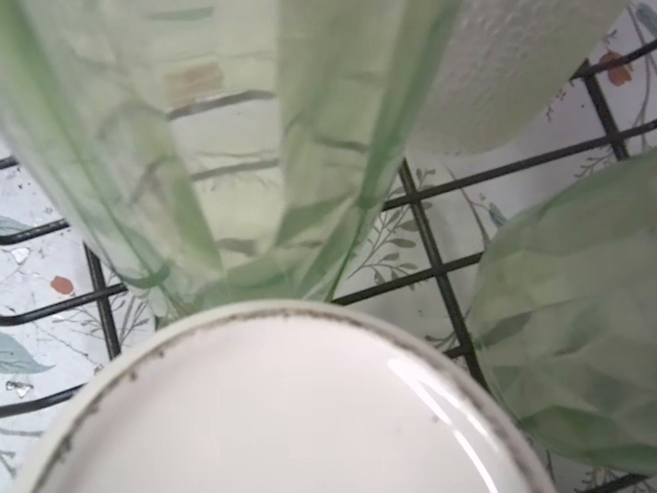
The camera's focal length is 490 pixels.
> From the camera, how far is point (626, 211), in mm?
Its depth is about 110 mm.
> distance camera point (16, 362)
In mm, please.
158 mm from the camera.
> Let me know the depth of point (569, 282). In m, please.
Estimated at 0.117 m.
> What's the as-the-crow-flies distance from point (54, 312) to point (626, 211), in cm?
My estimate is 17.3 cm.
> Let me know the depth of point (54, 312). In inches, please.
It's 6.5 in away.
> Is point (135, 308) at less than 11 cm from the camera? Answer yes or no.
No.
